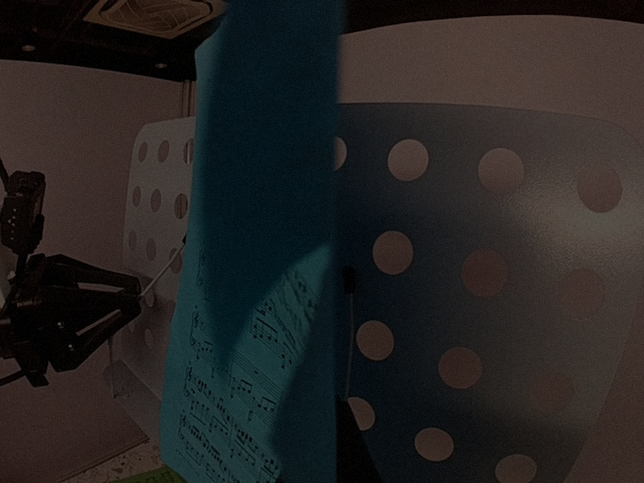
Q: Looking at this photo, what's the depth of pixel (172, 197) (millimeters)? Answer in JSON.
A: {"estimate_mm": 255}
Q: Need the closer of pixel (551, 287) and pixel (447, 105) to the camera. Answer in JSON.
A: {"estimate": "pixel (551, 287)"}
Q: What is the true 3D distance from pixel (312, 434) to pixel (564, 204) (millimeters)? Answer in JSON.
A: {"estimate_mm": 122}
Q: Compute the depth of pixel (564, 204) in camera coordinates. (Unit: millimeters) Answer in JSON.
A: {"estimate_mm": 113}
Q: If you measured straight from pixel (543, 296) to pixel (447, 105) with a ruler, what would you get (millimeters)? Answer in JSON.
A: {"estimate_mm": 93}
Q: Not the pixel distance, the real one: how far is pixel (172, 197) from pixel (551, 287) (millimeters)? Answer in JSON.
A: {"estimate_mm": 258}
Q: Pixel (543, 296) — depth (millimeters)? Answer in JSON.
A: {"estimate_mm": 116}
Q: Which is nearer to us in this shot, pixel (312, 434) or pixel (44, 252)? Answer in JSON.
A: {"estimate": "pixel (312, 434)"}
